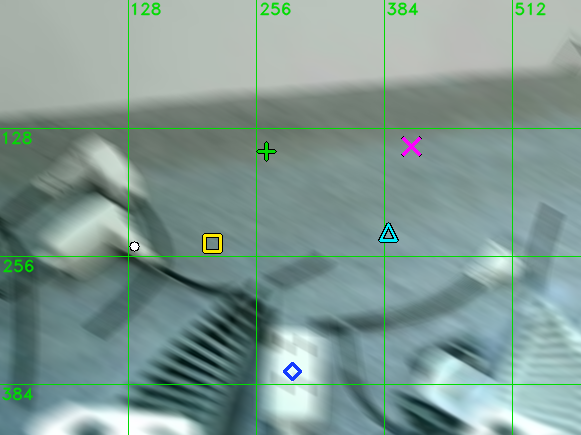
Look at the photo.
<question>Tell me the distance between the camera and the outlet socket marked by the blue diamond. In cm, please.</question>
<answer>The outlet socket marked by the blue diamond sits about 25.2 centimetres away.</answer>
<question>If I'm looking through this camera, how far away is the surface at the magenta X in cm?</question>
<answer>I'd say 42.1 centimetres.</answer>
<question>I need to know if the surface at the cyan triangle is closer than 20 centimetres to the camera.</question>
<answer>No</answer>
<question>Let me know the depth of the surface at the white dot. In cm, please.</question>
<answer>Close to 30.5 centimetres.</answer>
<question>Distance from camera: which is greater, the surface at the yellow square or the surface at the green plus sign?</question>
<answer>That would be the surface at the green plus sign.</answer>
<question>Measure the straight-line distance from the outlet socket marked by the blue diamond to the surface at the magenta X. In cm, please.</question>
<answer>25.9 centimetres or so.</answer>
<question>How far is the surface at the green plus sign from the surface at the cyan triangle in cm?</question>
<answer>Estimated: 13.4 centimetres.</answer>
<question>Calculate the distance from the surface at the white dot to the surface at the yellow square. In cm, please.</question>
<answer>Around 5.5 centimetres.</answer>
